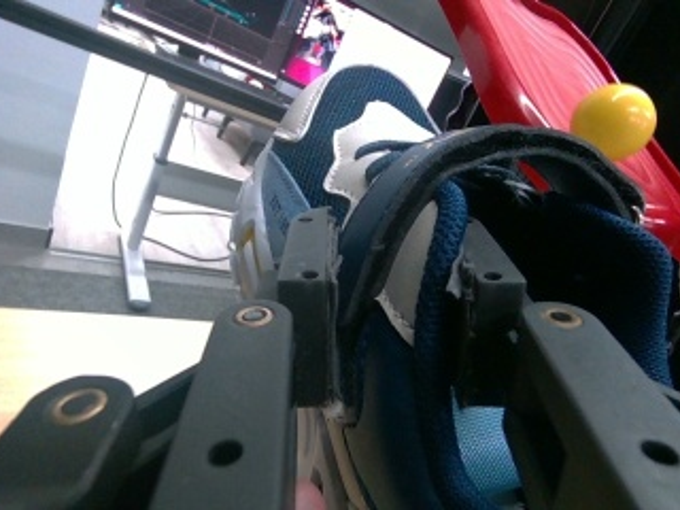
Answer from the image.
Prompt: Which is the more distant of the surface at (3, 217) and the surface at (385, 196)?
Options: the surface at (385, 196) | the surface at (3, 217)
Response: the surface at (3, 217)

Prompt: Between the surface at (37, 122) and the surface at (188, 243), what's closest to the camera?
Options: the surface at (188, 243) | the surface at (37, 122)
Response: the surface at (37, 122)

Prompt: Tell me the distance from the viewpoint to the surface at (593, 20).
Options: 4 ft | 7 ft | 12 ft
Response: 4 ft

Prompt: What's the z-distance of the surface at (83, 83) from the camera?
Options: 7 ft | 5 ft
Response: 5 ft

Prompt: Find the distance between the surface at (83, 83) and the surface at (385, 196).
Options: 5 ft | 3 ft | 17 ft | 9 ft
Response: 5 ft

